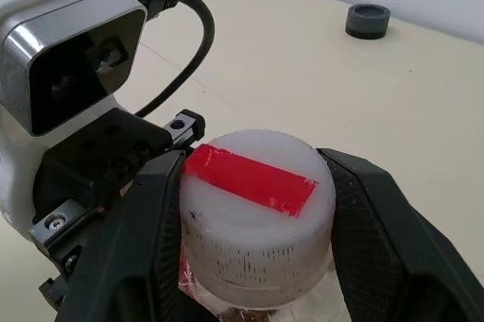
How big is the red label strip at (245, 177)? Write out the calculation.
True size: about 3.0 cm
Edge pixels: (189, 157), (306, 200)
Size in the image = sqrt((306 - 189)^2 + (200 - 157)^2) = 125 px
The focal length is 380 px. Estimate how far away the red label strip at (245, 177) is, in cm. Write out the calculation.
Depth = focal length * true size / size in the image = 380 * 3.0 / 125 = 9.1 cm
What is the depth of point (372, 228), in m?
0.067
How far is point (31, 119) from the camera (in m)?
0.112
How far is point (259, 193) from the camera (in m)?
0.083
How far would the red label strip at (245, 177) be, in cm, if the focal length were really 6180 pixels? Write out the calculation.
Depth = focal length * true size / size in the image = 6180 * 3.0 / 125 = 148.3 cm
